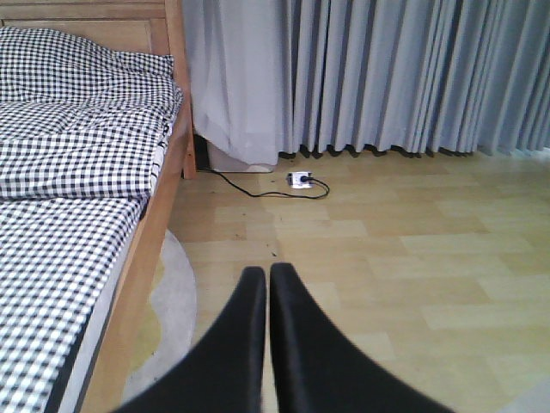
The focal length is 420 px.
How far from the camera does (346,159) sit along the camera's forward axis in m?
2.223

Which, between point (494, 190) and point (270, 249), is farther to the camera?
point (494, 190)

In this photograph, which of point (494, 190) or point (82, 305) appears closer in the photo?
point (82, 305)

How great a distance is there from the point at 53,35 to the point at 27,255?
3.847 feet

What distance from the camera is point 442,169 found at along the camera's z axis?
214.1 cm

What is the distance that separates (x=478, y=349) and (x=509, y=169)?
1276 mm

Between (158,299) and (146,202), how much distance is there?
13.18 inches

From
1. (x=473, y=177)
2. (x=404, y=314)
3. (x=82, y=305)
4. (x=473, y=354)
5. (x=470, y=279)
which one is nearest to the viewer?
(x=82, y=305)

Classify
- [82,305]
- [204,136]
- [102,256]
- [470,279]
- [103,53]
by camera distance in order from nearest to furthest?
[82,305] < [102,256] < [470,279] < [103,53] < [204,136]

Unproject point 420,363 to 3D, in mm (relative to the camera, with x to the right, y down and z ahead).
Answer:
(414, 461, 1142)

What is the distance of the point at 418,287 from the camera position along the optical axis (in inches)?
55.00

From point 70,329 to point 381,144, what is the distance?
1.828 meters

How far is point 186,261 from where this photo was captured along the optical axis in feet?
4.572

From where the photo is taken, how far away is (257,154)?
6.474ft

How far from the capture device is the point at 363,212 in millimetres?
1777

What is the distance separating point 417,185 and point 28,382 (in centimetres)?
175.5

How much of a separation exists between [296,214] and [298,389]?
1.706m

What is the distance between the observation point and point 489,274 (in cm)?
146.4

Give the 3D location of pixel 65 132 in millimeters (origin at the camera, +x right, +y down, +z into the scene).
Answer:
(-505, -144, 1093)

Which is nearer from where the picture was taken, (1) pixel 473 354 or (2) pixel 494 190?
(1) pixel 473 354

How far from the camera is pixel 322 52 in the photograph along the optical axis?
6.381 ft

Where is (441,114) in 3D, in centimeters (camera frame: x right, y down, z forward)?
(87.6, -37.0, 212.4)

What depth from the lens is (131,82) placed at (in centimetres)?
154.8
